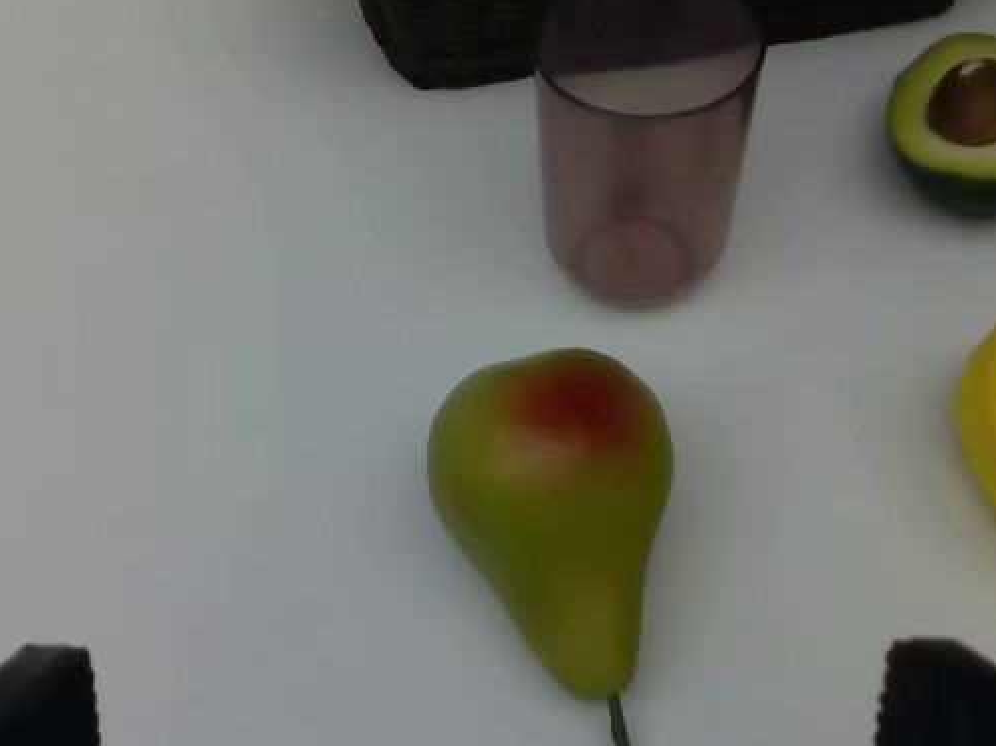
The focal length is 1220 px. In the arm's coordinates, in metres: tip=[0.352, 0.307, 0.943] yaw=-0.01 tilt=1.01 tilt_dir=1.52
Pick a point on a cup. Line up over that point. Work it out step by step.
Cup: at (646, 136)
Going straight down, the gripper lands: below the picture
Offset right in the picture ≈ 0.061 m
Offset up in the picture ≈ 0.215 m
Picture right, in the arm's axes = (cos(yaw), sin(yaw)) = (cos(-0.01), sin(-0.01)) = (1.000, -0.010)
Picture up, in the arm's axes = (-sin(yaw), cos(yaw)) = (0.010, 1.000)
Move = offset right × picture right + offset up × picture up = 0.061 × (1.000, -0.010) + 0.215 × (0.010, 1.000) = (0.063, 0.214) m
New position = tip + move = (0.352, 0.307) + (0.063, 0.214) = (0.415, 0.521) m
Distance to move = √(0.063² + 0.214²) = 0.223 m
Lined up already (within 0.02 m)? 0.223 ≥ 0.02, so no
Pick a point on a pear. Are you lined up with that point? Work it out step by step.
Pear: at (551, 501)
Going straight down, the gripper lands: below the picture
Offset right in the picture ≈ 0.035 m
Offset up in the picture ≈ 0.116 m
Picture right, in the arm's axes = (cos(yaw), sin(yaw)) = (cos(-0.01), sin(-0.01)) = (1.000, -0.010)
Picture up, in the arm's axes = (-sin(yaw), cos(yaw)) = (0.010, 1.000)
Move = offset right × picture right + offset up × picture up = 0.035 × (1.000, -0.010) + 0.116 × (0.010, 1.000) = (0.036, 0.116) m
New position = tip + move = (0.352, 0.307) + (0.036, 0.116) = (0.388, 0.423) m
Distance to move = √(0.036² + 0.116²) = 0.121 m
Lined up (within 0.02 m)? 0.121 ≥ 0.02, so no
